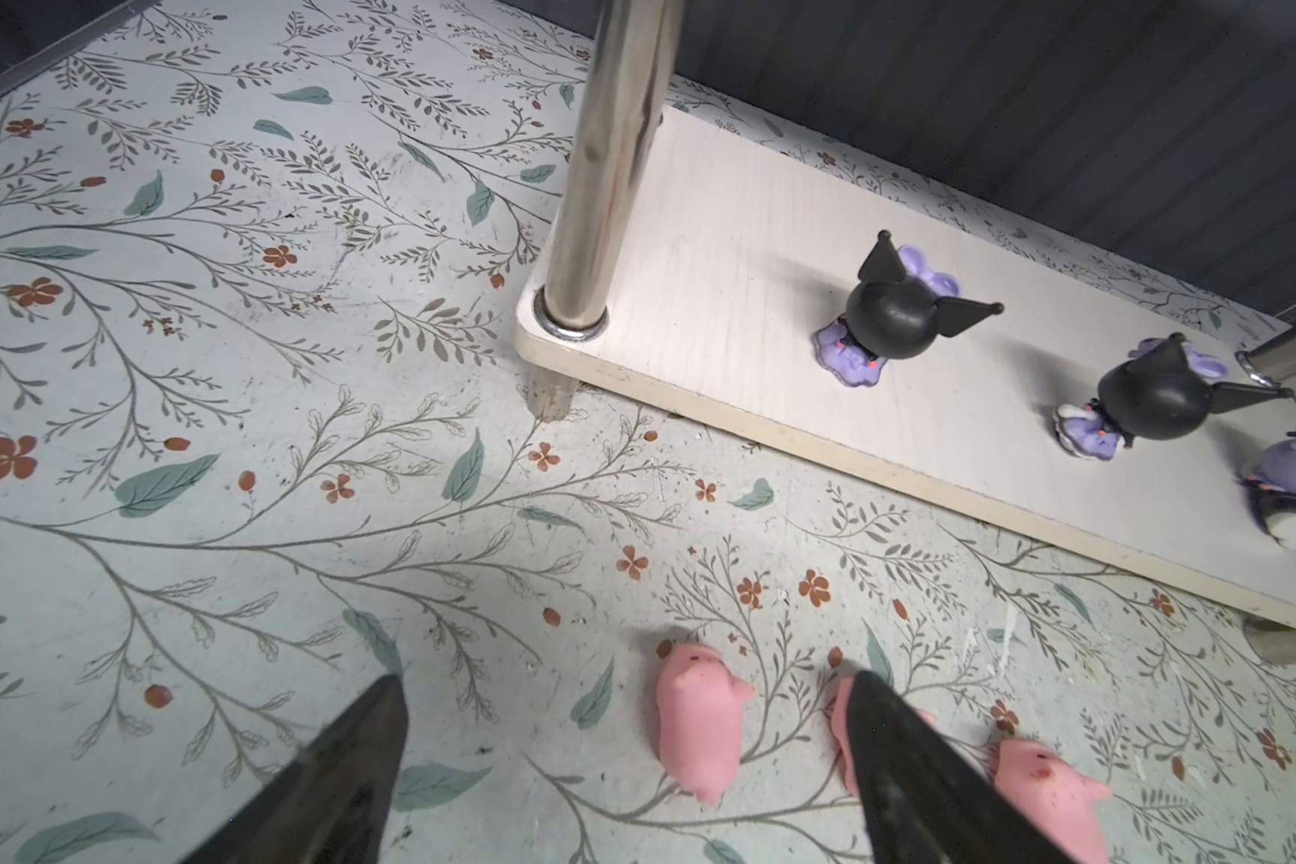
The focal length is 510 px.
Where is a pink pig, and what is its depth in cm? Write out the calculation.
Pixel: (702, 696)
Endpoints: (659, 715), (742, 733)
Size in pixels = √((742 - 659)² + (733 - 715)²) = 85 px
Physical size ≈ 3.1 cm
Depth = focal length · physical size / size in pixels = 510 · 3.1 / 85 = 18.6 cm
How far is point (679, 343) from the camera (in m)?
0.214
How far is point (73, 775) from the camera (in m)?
0.149
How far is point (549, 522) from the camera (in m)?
0.228
